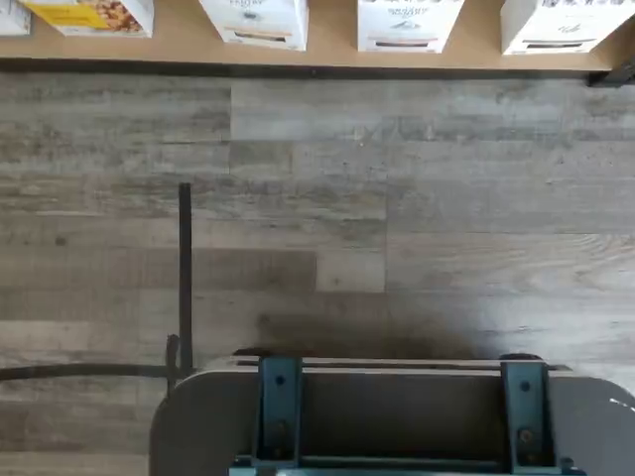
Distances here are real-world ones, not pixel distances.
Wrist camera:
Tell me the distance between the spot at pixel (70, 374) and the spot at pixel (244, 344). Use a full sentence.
The spot at pixel (244, 344) lies at a distance from the spot at pixel (70, 374) of about 27.9 cm.
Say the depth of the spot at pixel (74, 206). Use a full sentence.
Relative to the camera, the spot at pixel (74, 206) sits at a depth of 94.9 cm.
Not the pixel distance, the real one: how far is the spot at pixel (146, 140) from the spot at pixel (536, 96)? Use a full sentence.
From the spot at pixel (146, 140) to the spot at pixel (536, 96) it is 60.7 cm.
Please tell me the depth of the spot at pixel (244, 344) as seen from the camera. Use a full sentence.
From the viewpoint of this photo, the spot at pixel (244, 344) is 93.2 cm away.
